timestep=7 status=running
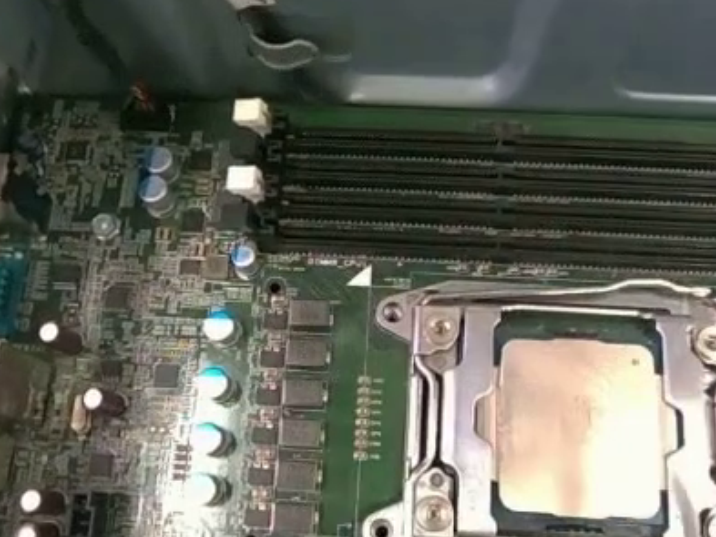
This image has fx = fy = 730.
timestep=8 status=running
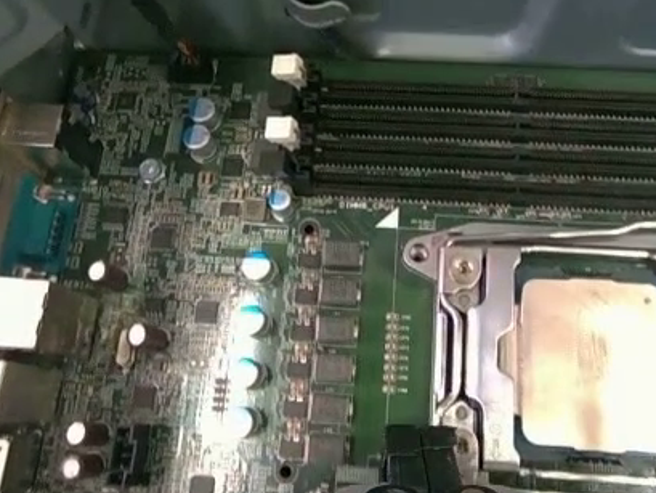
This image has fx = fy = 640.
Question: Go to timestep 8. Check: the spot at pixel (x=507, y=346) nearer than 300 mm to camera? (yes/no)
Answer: yes

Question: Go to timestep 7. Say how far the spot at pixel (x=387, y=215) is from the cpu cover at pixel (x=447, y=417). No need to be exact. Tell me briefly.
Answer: Close to 57 mm.

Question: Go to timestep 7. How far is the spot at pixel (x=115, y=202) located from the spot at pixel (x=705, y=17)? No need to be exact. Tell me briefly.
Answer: They're about 160 mm apart.

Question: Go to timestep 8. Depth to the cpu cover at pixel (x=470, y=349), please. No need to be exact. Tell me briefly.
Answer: It's about 168 mm away.

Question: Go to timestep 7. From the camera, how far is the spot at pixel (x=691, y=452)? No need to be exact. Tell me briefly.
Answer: Close to 172 mm.

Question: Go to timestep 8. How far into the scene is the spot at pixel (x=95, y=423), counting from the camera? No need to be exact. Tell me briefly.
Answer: Looks like 173 mm.

